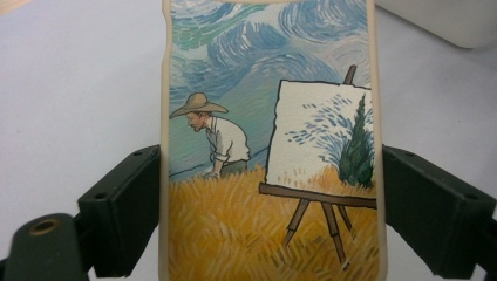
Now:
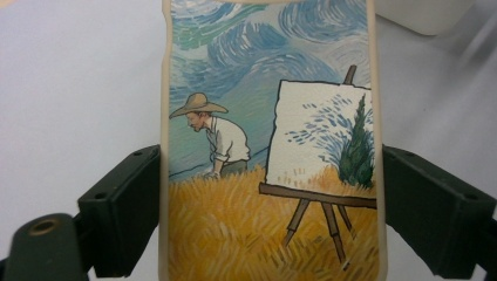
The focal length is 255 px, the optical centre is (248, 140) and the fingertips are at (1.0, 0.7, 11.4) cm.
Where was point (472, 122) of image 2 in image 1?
out of view
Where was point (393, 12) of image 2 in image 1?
[428, 21]
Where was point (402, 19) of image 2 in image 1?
[440, 30]
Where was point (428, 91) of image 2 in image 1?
[465, 103]
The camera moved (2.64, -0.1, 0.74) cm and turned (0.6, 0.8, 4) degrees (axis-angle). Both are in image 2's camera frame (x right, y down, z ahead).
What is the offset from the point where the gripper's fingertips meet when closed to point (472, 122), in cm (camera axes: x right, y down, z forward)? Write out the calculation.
Same point in image 1: out of view, so can't triangulate
Estimated depth ≈ 18.4 cm
Right of the camera ≈ 16.4 cm
Down from the camera ≈ -1.3 cm
Offset = (right, down, depth) - fingertips = (16.4, -1.3, 18.4) - (1.0, 0.7, 11.4) = (15.4, -2.0, 7.0) cm
Between the fingers? no
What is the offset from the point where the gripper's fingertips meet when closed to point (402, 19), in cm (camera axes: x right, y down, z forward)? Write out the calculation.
Same point in image 1: (440, 30)
Lens distortion: small
With the camera's turn undone = (440, 30) rotated by (-0.6, -0.8, -4) degrees = (426, 21)
Parallax in x = 426 - 402 = 24 px
Pixels from centre = 426 - 248 = 178 px
Depth = (focal length × move right - pixels from centre × move ahead) / parallax = (255 × 2.64 - 178 × 0.74) / 24 = (673.2 - 131.72) / 24 = 541.48 / 24 = 22.6 cm
Right of the camera ≈ 13.8 cm
Down from the camera ≈ -10.9 cm
Offset = (right, down, depth) - fingertips = (13.8, -10.9, 22.6) - (1.0, 0.7, 11.4) = (12.8, -11.6, 11.2) cm
Between the fingers? no
